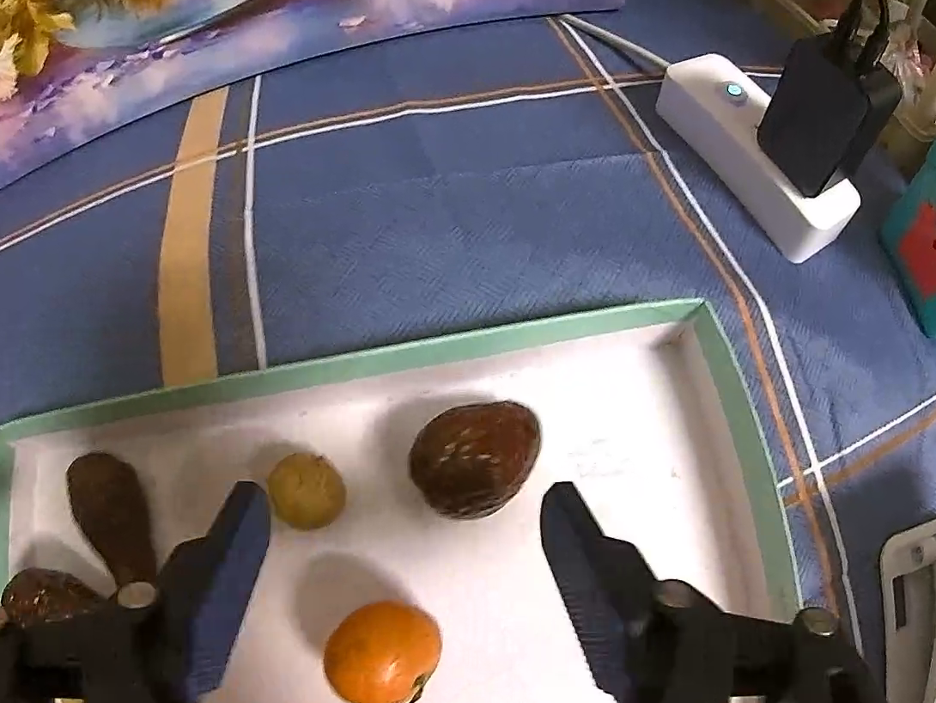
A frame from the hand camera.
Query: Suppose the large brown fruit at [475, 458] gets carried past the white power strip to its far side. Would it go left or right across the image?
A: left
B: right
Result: B
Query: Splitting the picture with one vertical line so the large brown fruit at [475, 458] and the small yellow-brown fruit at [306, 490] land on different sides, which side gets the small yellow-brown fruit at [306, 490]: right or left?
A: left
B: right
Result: A
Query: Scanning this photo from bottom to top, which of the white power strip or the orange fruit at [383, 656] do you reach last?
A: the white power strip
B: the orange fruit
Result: A
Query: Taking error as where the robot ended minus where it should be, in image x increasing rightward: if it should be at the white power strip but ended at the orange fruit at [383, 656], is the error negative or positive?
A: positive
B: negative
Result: B
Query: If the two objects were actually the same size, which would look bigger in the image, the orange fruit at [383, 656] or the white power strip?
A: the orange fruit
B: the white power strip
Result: A
